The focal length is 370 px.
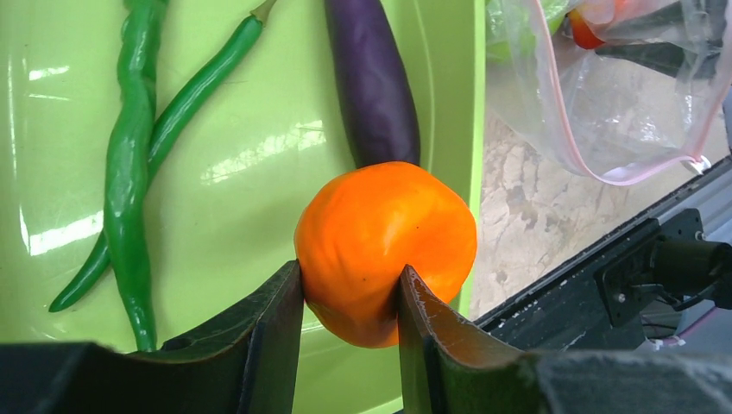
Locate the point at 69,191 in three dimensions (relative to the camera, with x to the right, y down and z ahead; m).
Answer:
(-0.172, -0.010, 0.211)

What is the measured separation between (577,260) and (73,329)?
435mm

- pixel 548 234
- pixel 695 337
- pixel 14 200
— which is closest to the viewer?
pixel 14 200

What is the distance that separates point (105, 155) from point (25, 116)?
0.041m

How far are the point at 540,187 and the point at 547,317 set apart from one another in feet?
0.431

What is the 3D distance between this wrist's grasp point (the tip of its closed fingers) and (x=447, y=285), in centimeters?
4.2

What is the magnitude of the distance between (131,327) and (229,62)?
170 mm

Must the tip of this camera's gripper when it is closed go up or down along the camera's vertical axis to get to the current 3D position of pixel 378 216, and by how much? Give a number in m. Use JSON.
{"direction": "up", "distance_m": 0.021}

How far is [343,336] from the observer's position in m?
0.151

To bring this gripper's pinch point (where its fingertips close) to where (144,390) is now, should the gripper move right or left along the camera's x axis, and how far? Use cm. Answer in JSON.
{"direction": "left", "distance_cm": 2.0}

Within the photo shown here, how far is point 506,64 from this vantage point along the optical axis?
23.0cm

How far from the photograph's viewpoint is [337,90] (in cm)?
26.0

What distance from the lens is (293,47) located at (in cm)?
26.2

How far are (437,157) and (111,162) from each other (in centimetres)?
19.6

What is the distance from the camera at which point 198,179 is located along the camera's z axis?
239mm

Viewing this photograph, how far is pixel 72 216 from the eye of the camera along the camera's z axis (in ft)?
0.695

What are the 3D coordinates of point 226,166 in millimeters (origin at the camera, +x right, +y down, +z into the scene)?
(-95, -28, 246)

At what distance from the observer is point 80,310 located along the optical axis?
0.214 m

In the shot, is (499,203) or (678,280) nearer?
(499,203)

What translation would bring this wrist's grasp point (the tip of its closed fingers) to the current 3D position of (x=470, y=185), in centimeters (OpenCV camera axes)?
(7.0, -3.9, 8.6)

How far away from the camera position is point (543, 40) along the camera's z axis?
0.190 meters

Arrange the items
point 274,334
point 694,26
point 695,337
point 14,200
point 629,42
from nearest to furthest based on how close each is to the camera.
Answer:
point 274,334, point 14,200, point 694,26, point 629,42, point 695,337

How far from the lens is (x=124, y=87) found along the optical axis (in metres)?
0.201

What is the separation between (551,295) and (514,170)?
0.134 m

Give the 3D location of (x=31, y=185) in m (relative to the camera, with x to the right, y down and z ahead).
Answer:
(-0.187, -0.013, 0.204)

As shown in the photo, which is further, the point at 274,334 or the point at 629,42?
the point at 629,42

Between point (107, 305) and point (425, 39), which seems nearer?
point (107, 305)
